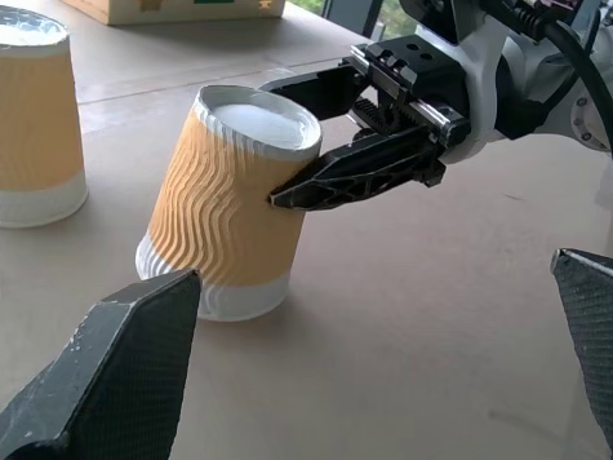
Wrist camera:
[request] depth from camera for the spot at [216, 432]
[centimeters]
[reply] 18.8
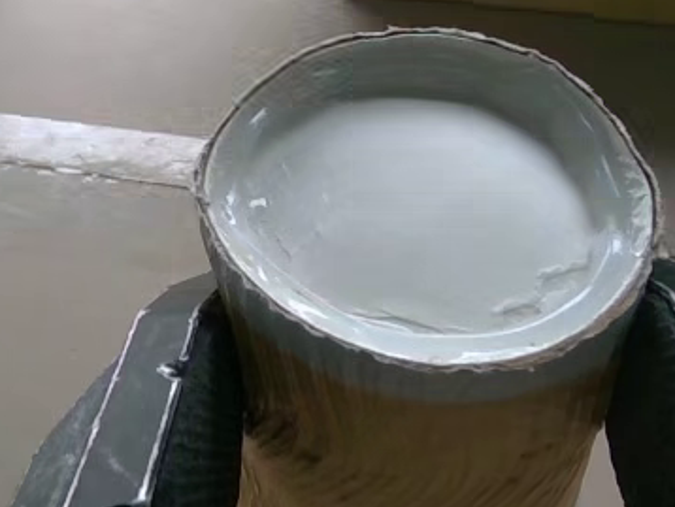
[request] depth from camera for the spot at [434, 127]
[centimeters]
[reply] 9.1
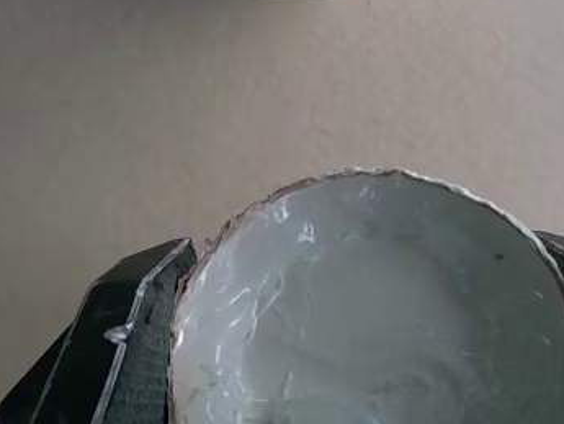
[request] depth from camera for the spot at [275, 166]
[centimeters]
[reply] 20.0
